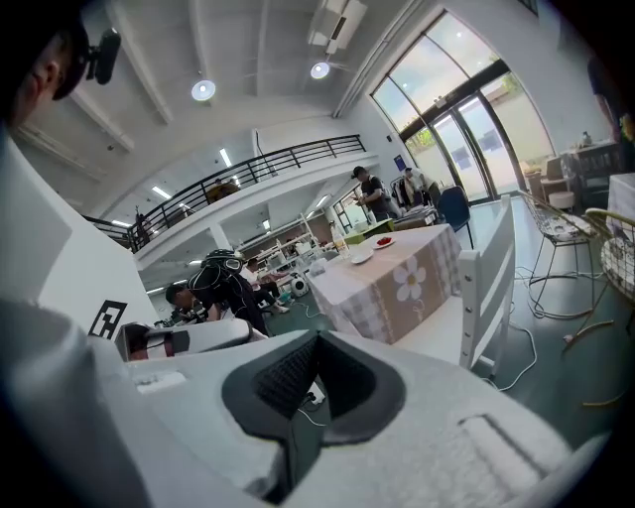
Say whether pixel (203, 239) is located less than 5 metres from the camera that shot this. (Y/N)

Y

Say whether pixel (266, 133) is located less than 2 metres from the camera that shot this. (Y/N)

N

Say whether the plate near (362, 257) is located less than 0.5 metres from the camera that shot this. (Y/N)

N

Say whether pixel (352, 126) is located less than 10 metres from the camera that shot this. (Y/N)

Y

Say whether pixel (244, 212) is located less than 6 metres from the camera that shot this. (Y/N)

Y

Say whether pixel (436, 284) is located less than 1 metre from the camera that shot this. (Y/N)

Y

